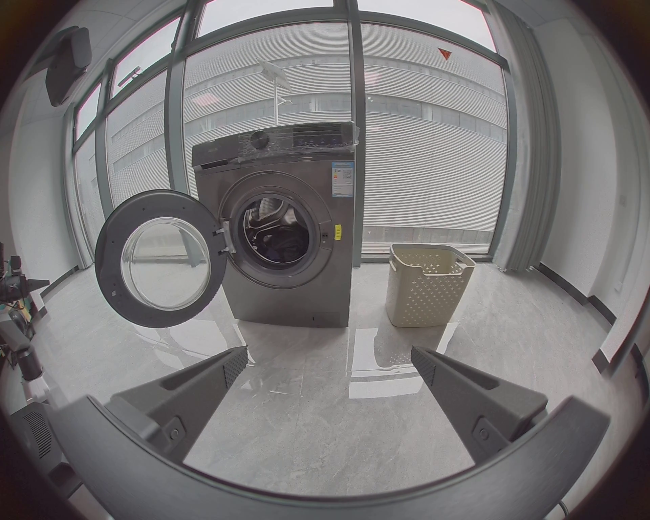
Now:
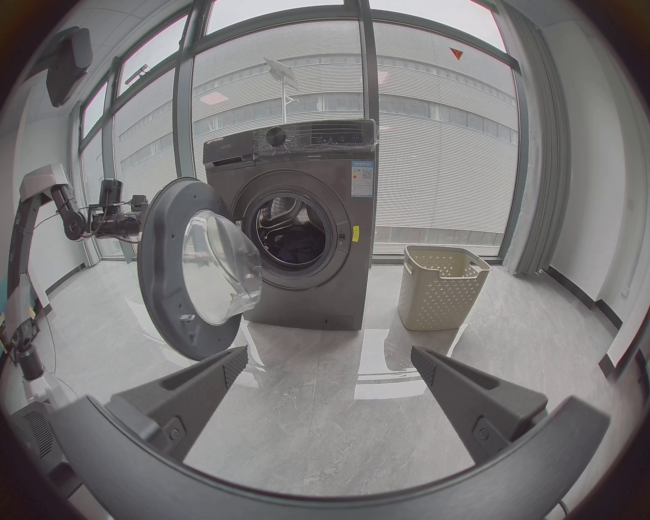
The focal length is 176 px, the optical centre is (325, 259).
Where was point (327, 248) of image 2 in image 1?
[311, 247]
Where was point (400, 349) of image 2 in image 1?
[388, 345]
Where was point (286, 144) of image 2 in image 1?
[269, 147]
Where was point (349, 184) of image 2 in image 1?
[330, 184]
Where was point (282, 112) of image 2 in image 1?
[274, 113]
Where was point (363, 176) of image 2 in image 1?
[344, 176]
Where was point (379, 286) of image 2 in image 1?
[368, 284]
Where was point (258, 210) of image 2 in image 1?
[244, 211]
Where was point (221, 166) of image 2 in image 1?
[209, 169]
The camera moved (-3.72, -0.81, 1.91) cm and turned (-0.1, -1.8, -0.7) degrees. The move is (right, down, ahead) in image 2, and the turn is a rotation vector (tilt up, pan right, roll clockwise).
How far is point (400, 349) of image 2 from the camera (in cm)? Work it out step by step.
In image 1: (388, 345)
Lens distortion: too large to triangulate
Estimated depth ≈ 68.3 cm
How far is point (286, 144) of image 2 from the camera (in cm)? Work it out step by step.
In image 1: (269, 147)
Lens distortion: too large to triangulate
Estimated depth ≈ 46.2 cm
